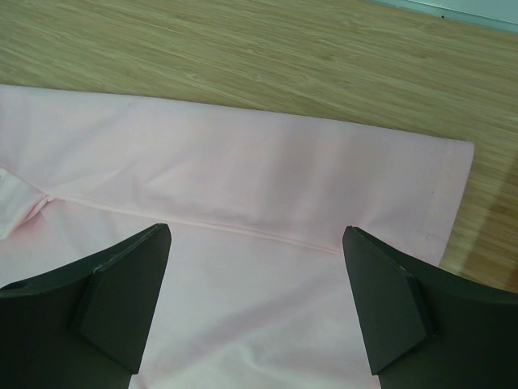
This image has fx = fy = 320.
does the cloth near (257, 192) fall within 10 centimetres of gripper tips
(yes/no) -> no
